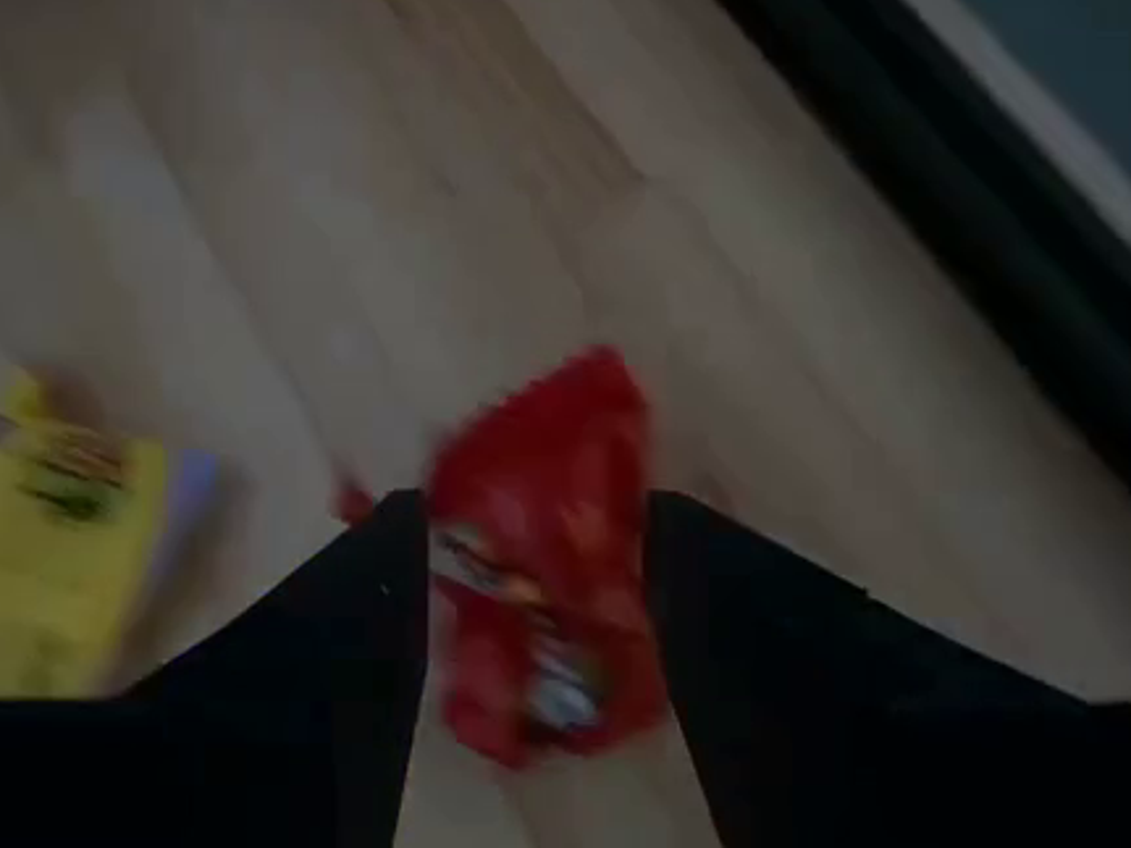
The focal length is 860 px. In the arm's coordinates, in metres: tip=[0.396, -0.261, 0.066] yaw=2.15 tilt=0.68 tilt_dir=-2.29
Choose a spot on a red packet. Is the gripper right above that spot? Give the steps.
Red packet: at (536, 571)
Where the gripper would land: (573, 550)
Offset right in the picture: about -0.007 m
Offset up in the picture: about -0.004 m
Picture right, in the arm's axes = (cos(yaw), sin(yaw)) = (cos(2.15), sin(2.15)) = (-0.547, 0.837)
Picture up, in the arm's axes = (-sin(yaw), cos(yaw)) = (-0.837, -0.547)
Move = offset right * picture right + offset up * picture up = -0.007 * (-0.547, 0.837) + (-0.004) * (-0.837, -0.547) = (0.007, -0.004) m
Target = tip + move = (0.396, -0.261) + (0.007, -0.004) = (0.403, -0.265) m
Length of the move = sqrt(0.007^2 + (-0.004)^2) = 0.008 m
Lined up (within 0.02 m)? 0.008 < 0.02, so yes
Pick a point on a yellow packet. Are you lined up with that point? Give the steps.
Yellow packet: at (40, 547)
Where the gripper would land: (573, 550)
Offset right in the picture: about -0.117 m
Offset up in the picture: about 0.005 m
Picture right, in the arm's axes = (cos(yaw), sin(yaw)) = (cos(2.15), sin(2.15)) = (-0.547, 0.837)
Picture up, in the arm's axes = (-sin(yaw), cos(yaw)) = (-0.837, -0.547)
Move = offset right * picture right + offset up * picture up = -0.117 * (-0.547, 0.837) + 0.005 * (-0.837, -0.547) = (0.060, -0.101) m
Target = tip + move = (0.396, -0.261) + (0.060, -0.101) = (0.456, -0.362) m
Length of the move = sqrt(0.060^2 + (-0.101)^2) = 0.117 m
Lined up (within 0.02 m)? 0.117 >= 0.02, so no
